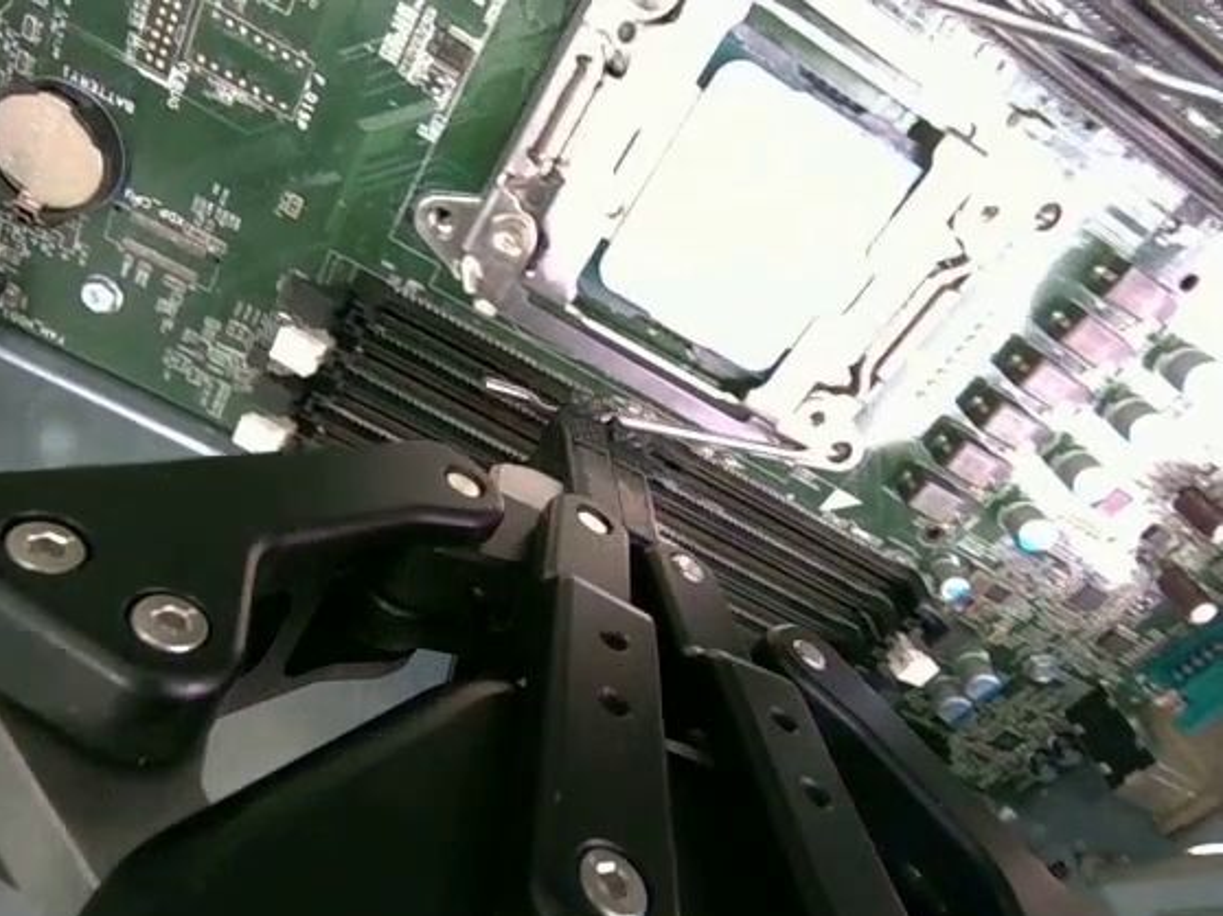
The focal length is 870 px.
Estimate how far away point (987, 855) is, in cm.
9.0
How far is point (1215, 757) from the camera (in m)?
0.198
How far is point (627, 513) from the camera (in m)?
0.132
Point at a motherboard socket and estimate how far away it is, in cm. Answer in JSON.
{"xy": [520, 218], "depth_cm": 15.4}
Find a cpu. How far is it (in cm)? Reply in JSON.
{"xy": [770, 202], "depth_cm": 14.8}
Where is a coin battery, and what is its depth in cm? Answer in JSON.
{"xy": [40, 134], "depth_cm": 15.0}
